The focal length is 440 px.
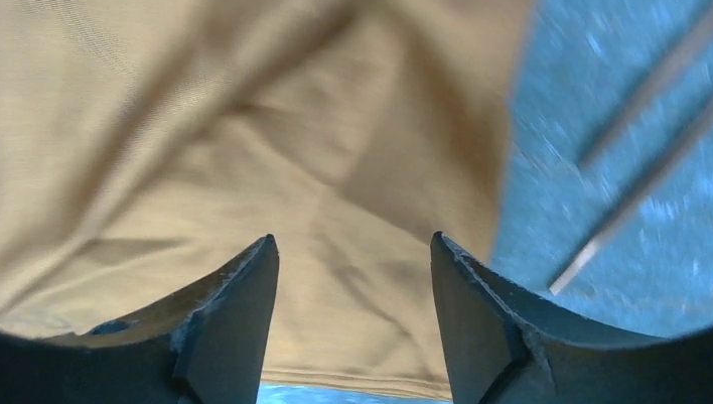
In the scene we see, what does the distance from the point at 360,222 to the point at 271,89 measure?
68 millimetres

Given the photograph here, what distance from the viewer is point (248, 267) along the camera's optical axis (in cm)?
11.2

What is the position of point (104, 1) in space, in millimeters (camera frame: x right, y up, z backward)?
(-99, 79, -169)

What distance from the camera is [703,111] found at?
0.190 m

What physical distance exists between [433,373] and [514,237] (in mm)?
77

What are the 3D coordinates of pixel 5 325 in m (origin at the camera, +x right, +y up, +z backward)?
(-0.158, -0.056, -0.196)

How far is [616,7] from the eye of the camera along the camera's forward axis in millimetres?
179

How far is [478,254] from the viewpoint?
201 millimetres

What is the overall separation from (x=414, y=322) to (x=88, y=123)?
0.547 ft

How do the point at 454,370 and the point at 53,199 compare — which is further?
the point at 53,199

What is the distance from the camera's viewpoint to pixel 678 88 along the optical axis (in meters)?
0.187

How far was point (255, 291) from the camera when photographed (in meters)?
0.114

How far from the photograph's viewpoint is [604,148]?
0.192 meters

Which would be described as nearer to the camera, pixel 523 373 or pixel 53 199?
pixel 523 373

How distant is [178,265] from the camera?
194 millimetres

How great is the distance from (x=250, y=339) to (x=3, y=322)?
160mm

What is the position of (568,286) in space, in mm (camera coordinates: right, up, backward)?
(101, -40, -206)

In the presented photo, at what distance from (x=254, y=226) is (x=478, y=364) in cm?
12.5

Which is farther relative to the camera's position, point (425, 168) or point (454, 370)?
point (425, 168)

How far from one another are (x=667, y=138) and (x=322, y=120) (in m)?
0.154

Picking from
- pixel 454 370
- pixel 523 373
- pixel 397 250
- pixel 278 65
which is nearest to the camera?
pixel 523 373

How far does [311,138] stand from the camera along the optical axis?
0.185 metres

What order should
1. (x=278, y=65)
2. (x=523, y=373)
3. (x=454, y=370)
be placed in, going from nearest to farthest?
(x=523, y=373) → (x=454, y=370) → (x=278, y=65)
